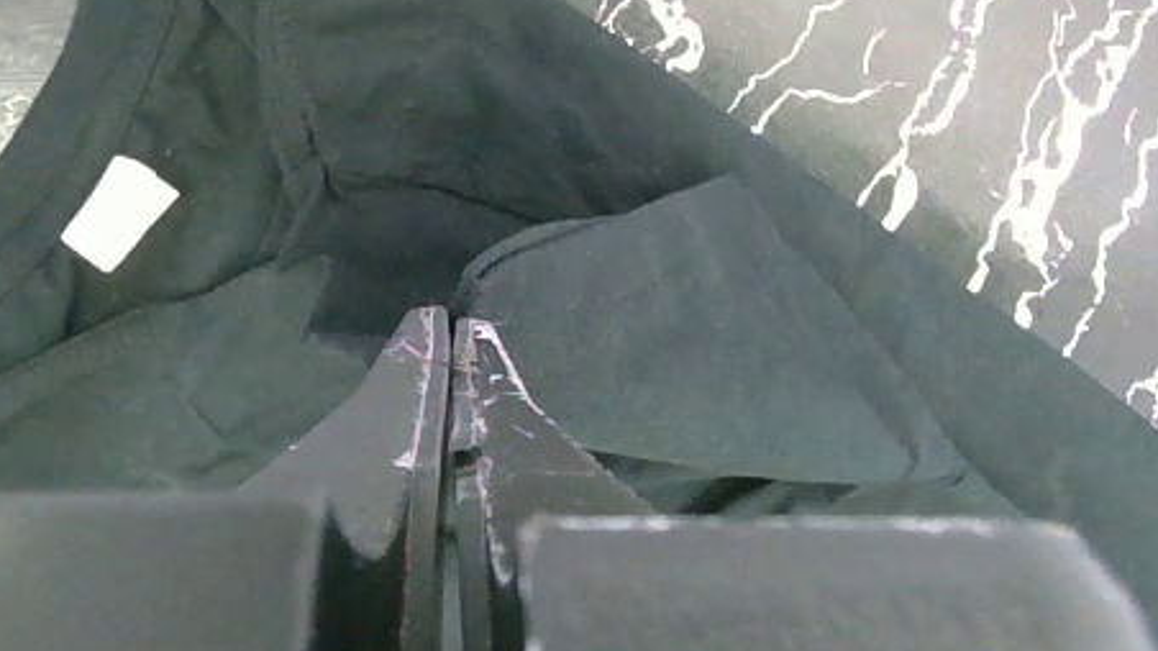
[request] In the real world, how wide is the white label (metres)? Leave out the unit.
[reply] 0.02
[request] What's the camera depth reading for the white label (metres)? Leave out the unit.
[reply] 0.31
[request] Please tell me the depth of the black fabric as seen from the camera. (in metres) Leave out the unit.
[reply] 0.32
[request] how long the white label is (metres)? Leave out the unit.
[reply] 0.03
